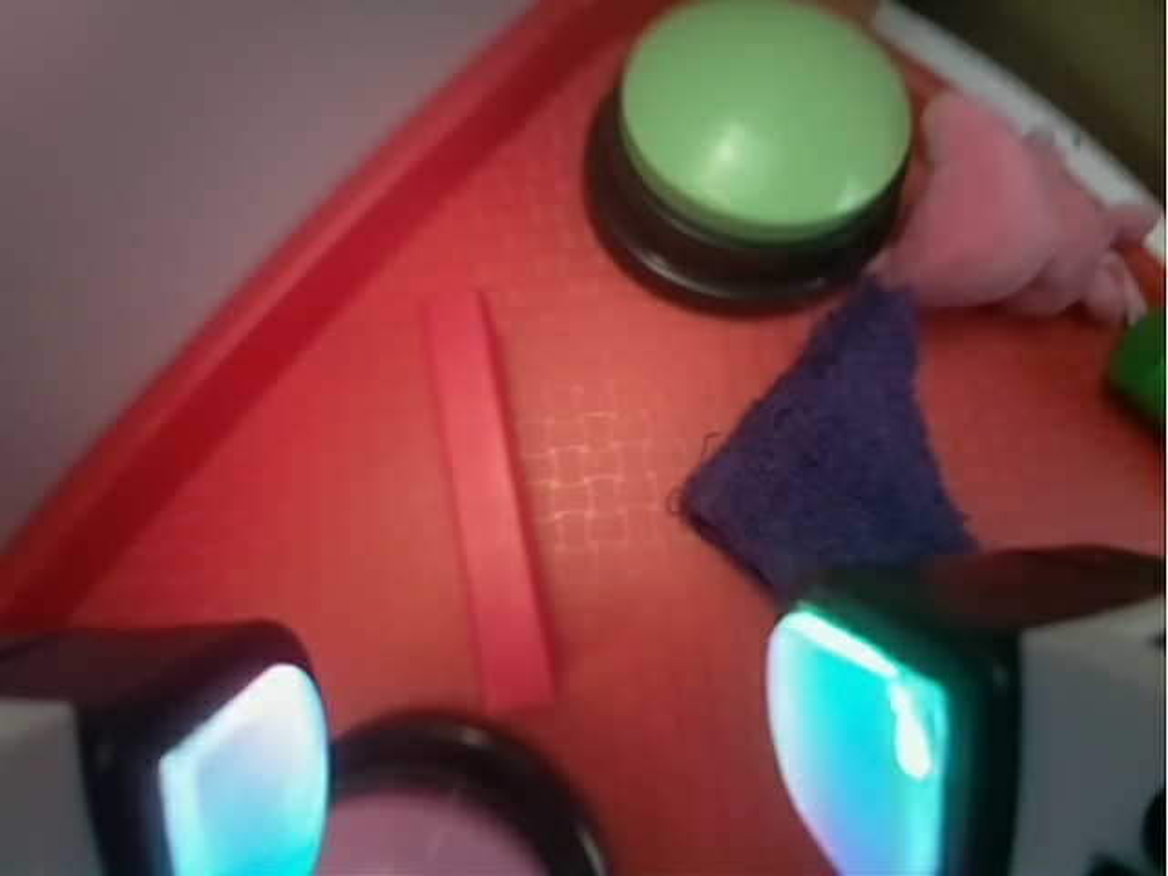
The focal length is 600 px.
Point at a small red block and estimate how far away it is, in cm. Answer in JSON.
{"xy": [490, 502], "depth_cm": 13.0}
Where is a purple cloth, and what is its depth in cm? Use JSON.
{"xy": [831, 458], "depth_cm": 13.9}
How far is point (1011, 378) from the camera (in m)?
0.16
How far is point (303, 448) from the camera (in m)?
0.16
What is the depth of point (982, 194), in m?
0.12
